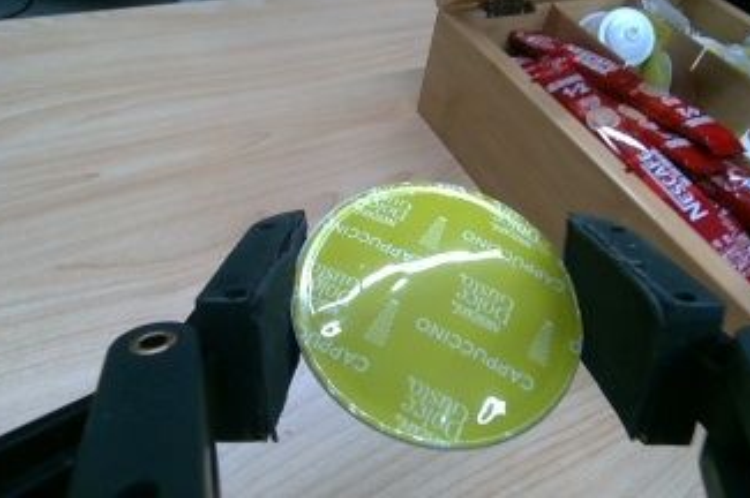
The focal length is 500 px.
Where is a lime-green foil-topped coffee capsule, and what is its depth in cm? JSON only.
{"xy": [437, 323], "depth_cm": 7.5}
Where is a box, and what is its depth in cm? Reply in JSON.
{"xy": [536, 160], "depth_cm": 25.5}
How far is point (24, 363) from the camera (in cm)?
20.4
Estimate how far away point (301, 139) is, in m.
0.313
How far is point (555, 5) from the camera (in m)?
0.318
